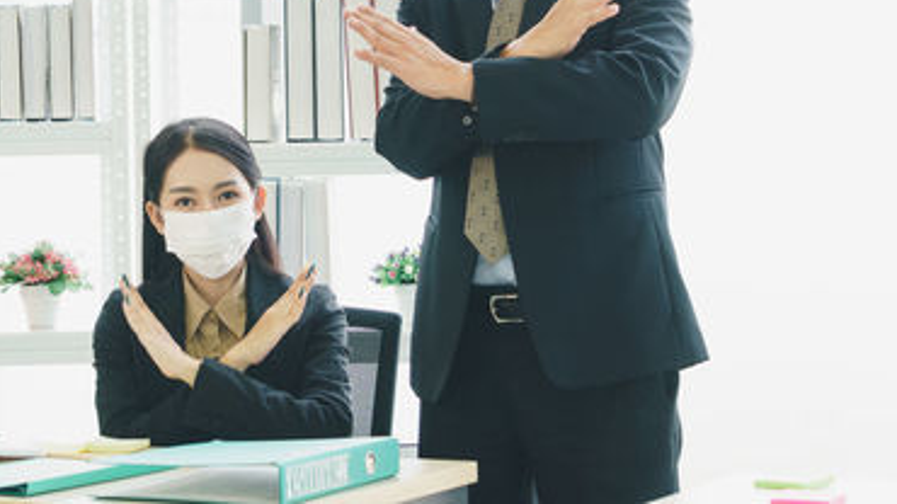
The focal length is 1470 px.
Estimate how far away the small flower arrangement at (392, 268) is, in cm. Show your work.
Opposite edges: (371, 270), (418, 270)
Real span ≈ 10.5 cm
Apparent span = 418 - 371 = 47 px
Distance = focal length × real span / apparent span = 1470 × 10.5 / 47 = 328.4 cm
